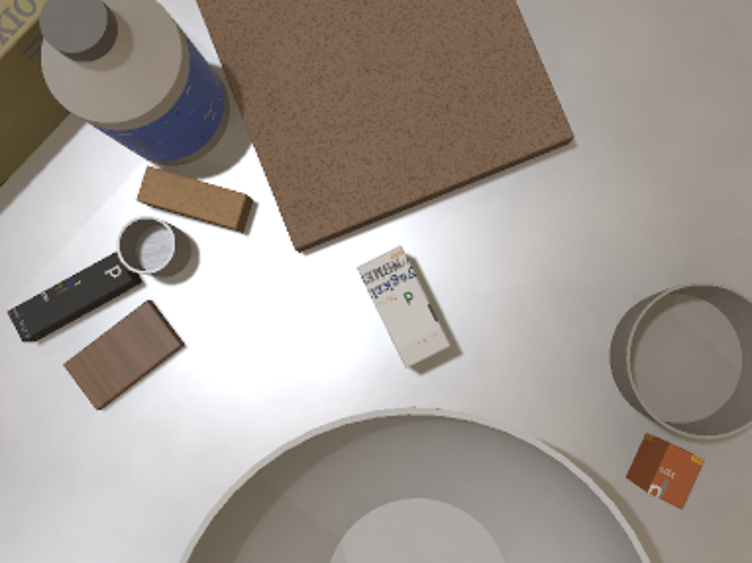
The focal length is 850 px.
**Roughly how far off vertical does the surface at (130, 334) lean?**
90°

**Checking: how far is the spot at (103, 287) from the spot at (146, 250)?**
3.3 cm

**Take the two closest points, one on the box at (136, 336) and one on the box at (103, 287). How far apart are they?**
1.2 cm

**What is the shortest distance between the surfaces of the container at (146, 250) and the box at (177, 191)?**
0.7 cm

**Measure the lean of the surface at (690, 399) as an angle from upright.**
90°

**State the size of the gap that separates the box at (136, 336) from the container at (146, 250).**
1.4 cm

